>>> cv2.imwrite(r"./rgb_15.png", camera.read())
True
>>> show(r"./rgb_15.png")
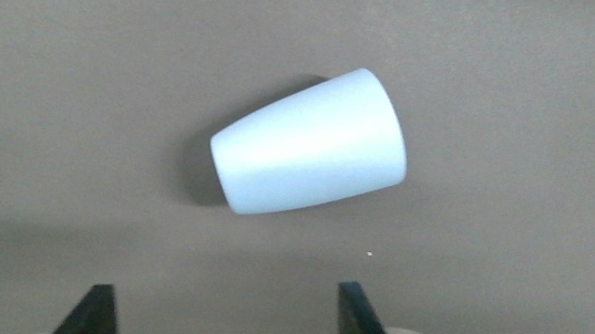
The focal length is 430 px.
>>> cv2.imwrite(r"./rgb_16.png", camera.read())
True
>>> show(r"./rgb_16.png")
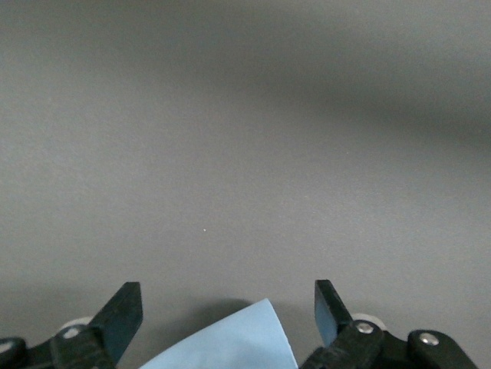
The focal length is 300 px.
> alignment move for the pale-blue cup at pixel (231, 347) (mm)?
Correction is 0 mm to the right and 33 mm down.
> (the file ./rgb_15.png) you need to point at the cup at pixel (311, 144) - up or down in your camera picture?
Go up to aim at the cup at pixel (311, 144).
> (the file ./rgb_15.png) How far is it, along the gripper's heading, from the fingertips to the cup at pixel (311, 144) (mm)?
Roughly 82 mm ahead of the tips.
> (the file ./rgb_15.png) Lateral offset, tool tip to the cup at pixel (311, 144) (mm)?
41 mm to the right, roughly.
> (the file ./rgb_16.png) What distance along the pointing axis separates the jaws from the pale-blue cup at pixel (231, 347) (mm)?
Approximately 8 mm.
